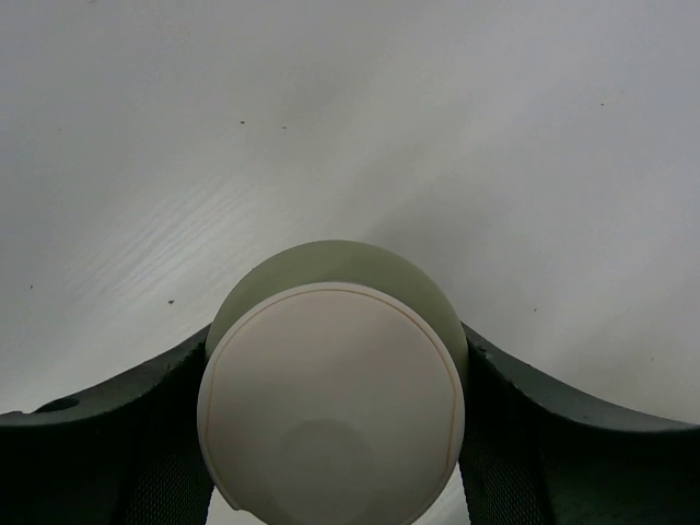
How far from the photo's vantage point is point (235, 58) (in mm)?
239

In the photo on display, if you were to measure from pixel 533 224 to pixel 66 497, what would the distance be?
22.3 cm

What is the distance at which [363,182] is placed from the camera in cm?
23.2

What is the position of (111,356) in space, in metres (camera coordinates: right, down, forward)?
(-0.130, 0.049, 0.231)

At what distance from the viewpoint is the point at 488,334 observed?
22.4 centimetres

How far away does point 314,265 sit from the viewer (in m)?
0.11

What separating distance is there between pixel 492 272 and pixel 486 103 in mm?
92

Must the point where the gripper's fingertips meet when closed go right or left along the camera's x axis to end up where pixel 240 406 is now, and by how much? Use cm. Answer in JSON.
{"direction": "left", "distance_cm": 1.9}

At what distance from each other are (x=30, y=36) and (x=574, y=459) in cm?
32.7

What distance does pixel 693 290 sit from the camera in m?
0.22

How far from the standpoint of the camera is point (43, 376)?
232 millimetres

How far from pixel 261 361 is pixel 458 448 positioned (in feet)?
0.15

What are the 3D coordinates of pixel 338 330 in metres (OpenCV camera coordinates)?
(-0.002, 0.013, 0.088)

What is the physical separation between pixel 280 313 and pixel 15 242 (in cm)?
22.9

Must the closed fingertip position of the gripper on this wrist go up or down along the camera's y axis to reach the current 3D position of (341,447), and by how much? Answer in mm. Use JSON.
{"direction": "down", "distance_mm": 17}

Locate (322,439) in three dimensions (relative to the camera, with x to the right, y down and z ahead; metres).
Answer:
(-0.006, 0.036, 0.088)

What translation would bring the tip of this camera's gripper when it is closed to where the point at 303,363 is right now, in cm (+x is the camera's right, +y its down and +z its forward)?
(-0.6, 0.0, -6.0)

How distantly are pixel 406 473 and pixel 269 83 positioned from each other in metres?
0.21

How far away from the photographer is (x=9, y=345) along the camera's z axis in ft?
0.77

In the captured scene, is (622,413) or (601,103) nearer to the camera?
(622,413)

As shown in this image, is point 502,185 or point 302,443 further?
point 502,185

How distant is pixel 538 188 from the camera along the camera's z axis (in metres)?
0.23

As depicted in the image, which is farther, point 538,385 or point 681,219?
point 681,219

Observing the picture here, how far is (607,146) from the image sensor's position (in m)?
0.23

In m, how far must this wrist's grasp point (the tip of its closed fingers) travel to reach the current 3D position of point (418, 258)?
0.09
